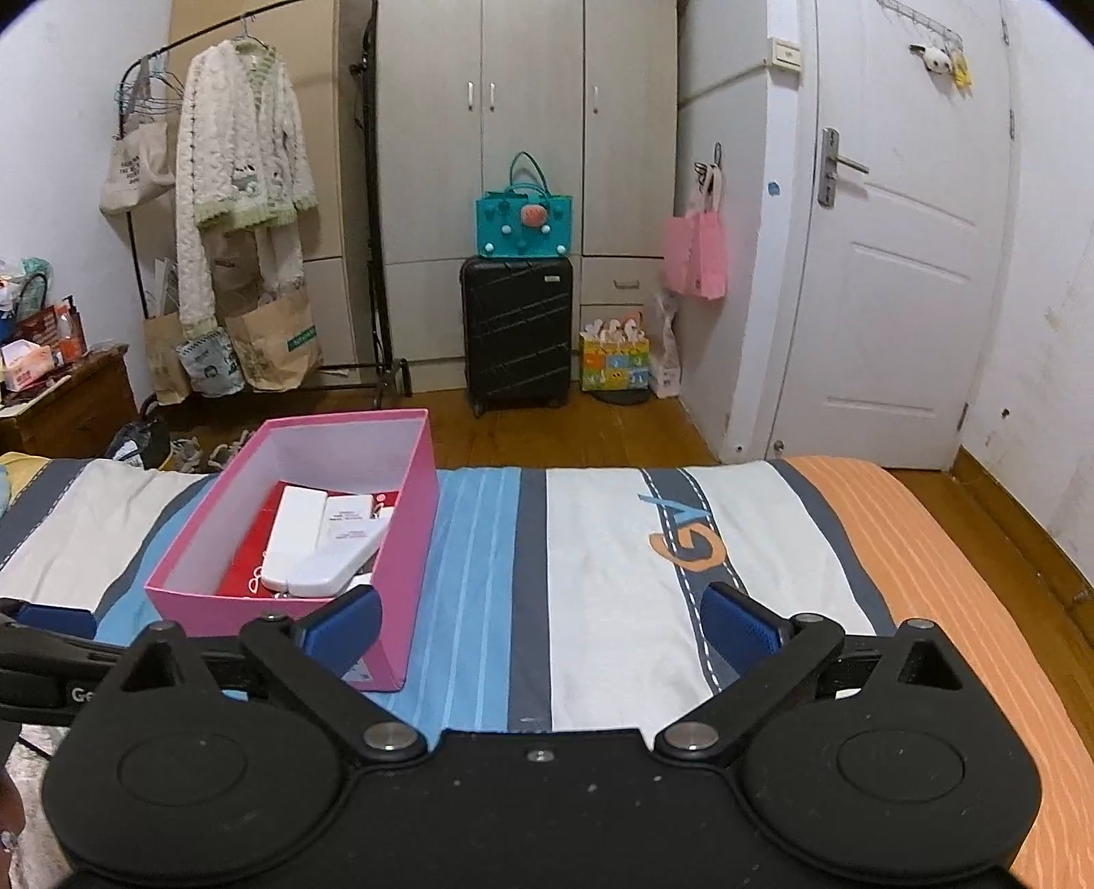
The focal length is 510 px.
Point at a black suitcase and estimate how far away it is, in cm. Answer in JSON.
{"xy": [518, 303], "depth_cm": 155.2}
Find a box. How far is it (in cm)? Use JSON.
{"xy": [381, 448], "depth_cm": 55.5}
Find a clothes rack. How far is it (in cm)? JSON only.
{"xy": [389, 377], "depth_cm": 166.7}
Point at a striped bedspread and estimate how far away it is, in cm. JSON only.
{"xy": [564, 585], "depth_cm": 46.4}
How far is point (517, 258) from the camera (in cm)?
150.5
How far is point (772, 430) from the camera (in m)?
1.42
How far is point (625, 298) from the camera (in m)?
1.81
